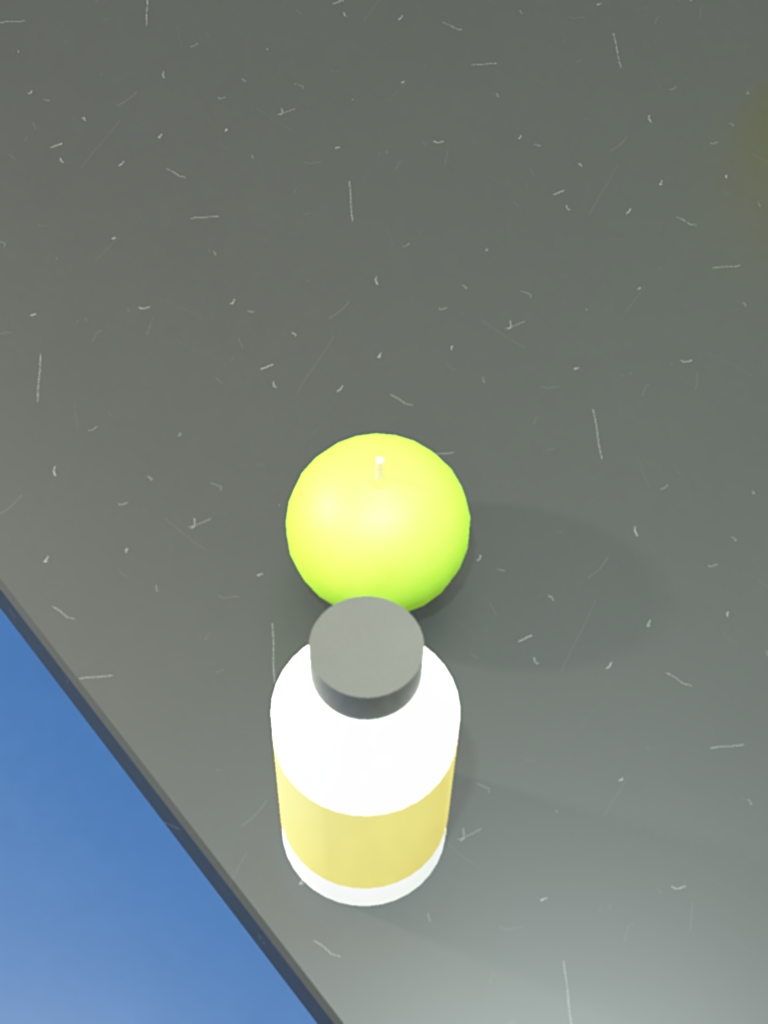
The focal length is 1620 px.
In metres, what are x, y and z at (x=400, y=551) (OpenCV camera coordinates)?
(0.005, 0.013, 0.522)

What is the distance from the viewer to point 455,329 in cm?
63.6

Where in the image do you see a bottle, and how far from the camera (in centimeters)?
[365, 753], 43.0 centimeters

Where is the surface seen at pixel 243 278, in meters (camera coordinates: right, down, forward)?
(-0.056, -0.094, 0.649)

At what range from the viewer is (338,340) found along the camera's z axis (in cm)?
63.2

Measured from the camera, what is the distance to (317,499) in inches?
20.85

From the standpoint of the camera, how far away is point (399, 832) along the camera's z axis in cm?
46.2

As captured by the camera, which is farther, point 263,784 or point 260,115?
point 260,115

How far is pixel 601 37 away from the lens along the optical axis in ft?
2.397

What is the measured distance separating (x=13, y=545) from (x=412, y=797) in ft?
0.670

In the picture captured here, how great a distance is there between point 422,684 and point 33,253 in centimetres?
30.8

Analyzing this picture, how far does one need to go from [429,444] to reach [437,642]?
8.4cm

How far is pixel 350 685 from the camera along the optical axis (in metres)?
0.414

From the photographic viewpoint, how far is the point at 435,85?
71.2cm

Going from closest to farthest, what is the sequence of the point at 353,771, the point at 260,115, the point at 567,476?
the point at 353,771
the point at 567,476
the point at 260,115

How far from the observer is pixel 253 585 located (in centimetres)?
57.1

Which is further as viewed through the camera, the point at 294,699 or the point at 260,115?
the point at 260,115

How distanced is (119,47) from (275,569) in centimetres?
28.3
